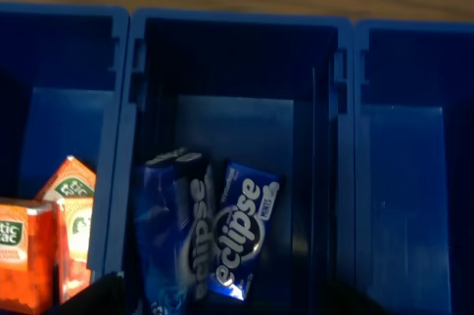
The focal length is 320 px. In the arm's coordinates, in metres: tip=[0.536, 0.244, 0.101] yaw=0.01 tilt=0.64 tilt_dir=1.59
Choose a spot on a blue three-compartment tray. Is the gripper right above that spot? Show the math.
Blue three-compartment tray: pixel (379, 109)
Spot straight below the gripper: (228, 254)
Error right in the picture ≈ 0.099 m
Error up in the picture ≈ 0.096 m
Picture right, in the arm's axes = (cos(yaw), sin(yaw)) = (cos(0.01), sin(0.01)) = (1.000, 0.010)
Picture up, in the arm's axes = (-sin(yaw), cos(yaw)) = (-0.010, 1.000)
Move = error right × picture right + error up × picture up = 0.099 × (1.000, 0.010) + 0.096 × (-0.010, 1.000) = (0.098, 0.097) m
Target = tip + move = (0.536, 0.244) + (0.098, 0.097) = (0.634, 0.341) m
Distance to move = √(0.098² + 0.097²) = 0.138 m
Lined up (within 0.02 m)? 0.138 ≥ 0.02, so no
